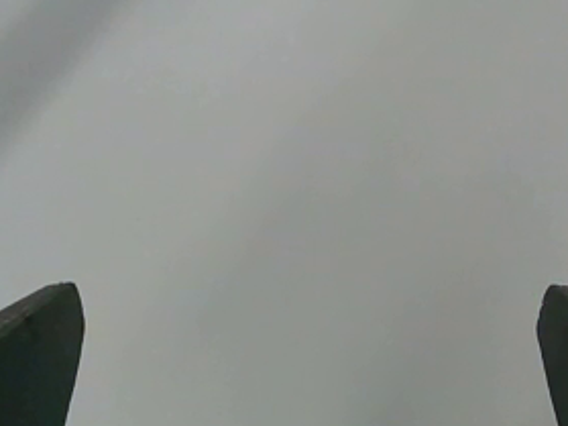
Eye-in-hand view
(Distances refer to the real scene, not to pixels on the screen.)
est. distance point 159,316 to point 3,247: 0.114 metres.
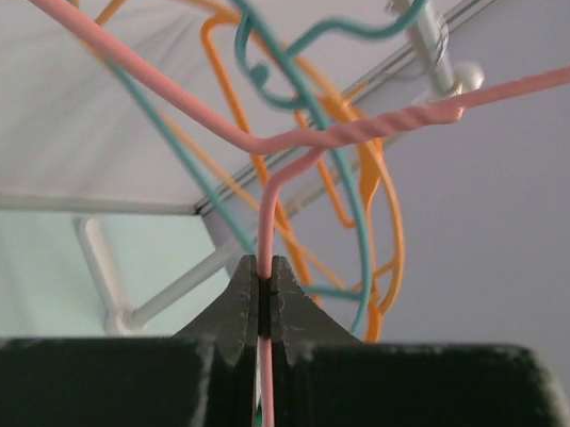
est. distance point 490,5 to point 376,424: 0.915 metres.
